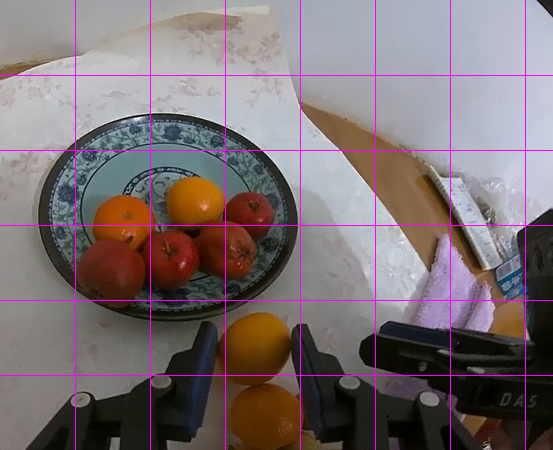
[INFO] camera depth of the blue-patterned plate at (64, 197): 5 in
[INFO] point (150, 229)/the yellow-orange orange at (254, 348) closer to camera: the yellow-orange orange at (254, 348)
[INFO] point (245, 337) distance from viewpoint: 4 in
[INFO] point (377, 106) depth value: 15 in
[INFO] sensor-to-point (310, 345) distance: 4 in
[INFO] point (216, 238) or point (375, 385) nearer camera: point (216, 238)
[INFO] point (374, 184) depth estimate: 13 in
